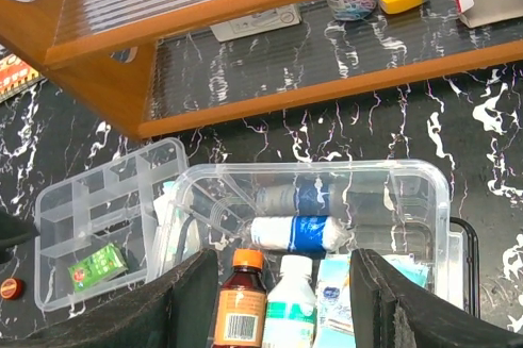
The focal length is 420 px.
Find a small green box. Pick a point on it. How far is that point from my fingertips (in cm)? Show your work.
Where the fingertips would meet: pixel (282, 256), depth ≈ 14.9 cm
Small green box: pixel (104, 264), depth ≈ 45.3 cm
Ahead = object depth − fingertip depth = 45.3 − 14.9 = 30.4 cm
Right of the fingertips ≈ -21.0 cm
Down from the fingertips ≈ 4.3 cm
Distance = √(ahead² + right² + down²) = √(30.4² + (-21.0)² + 4.3²) = 37.2 cm
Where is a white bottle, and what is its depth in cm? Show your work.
Pixel: (291, 300)
Edges: (267, 309), (314, 316)
Size in the image = √((314 − 267)² + (316 − 309)²) = 48 px
Real size ≈ 4.2 cm
Distance from the camera = focal length × real size ÷ size in the image = 420 × 4.2 ÷ 48 = 36.8 cm
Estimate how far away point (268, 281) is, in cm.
42.0
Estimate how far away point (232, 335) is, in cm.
36.5
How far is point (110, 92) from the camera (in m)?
0.467
